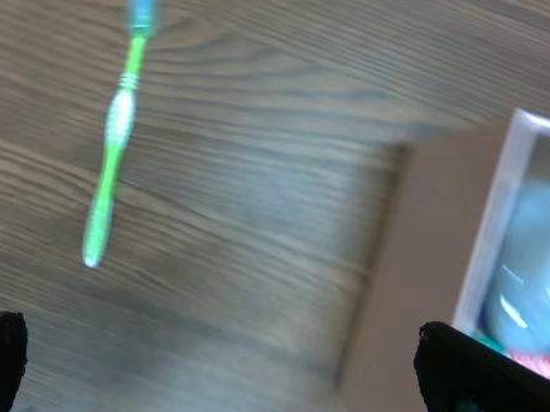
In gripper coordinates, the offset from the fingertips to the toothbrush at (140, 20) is 0.053 meters left, 0.056 meters up and 0.230 meters forward.
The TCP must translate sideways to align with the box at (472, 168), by 0.132 meters right.
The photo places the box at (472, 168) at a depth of 0.210 meters.
